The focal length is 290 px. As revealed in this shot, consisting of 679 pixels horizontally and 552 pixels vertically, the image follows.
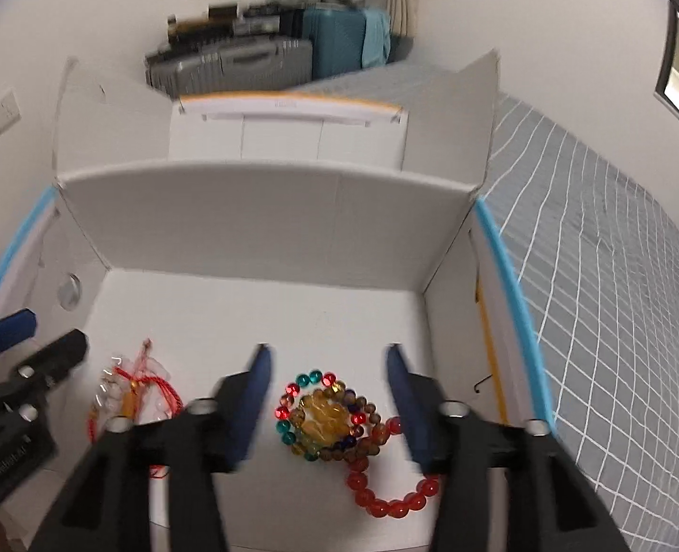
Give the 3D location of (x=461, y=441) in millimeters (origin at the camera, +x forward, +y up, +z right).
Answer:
(60, -41, 31)

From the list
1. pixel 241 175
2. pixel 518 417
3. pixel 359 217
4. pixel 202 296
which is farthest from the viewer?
pixel 202 296

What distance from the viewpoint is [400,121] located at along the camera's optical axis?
0.366 metres

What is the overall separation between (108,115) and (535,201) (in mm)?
670

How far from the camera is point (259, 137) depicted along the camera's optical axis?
1.176ft

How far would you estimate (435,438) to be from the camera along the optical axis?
0.066 m

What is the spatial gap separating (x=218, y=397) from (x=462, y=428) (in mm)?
71

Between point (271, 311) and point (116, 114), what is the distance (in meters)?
0.276

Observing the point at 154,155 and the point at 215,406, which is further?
the point at 154,155

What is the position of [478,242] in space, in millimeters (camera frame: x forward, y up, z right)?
(170, 21, 88)

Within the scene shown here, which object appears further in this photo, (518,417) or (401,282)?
(401,282)

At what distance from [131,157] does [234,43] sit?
566 mm

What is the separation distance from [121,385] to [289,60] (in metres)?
0.838

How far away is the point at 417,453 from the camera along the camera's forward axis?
0.071 metres

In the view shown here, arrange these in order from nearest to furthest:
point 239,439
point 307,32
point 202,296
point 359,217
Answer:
1. point 239,439
2. point 359,217
3. point 202,296
4. point 307,32

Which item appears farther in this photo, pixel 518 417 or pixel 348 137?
pixel 348 137

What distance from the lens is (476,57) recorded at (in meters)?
0.783

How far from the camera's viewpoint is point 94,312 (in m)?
0.210

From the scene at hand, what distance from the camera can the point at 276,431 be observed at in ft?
0.592

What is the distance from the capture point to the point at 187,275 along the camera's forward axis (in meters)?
0.248

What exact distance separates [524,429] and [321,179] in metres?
0.166

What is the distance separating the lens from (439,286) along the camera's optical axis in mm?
230

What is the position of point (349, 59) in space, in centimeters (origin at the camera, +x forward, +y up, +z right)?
(77.9, 72.2, 3.8)
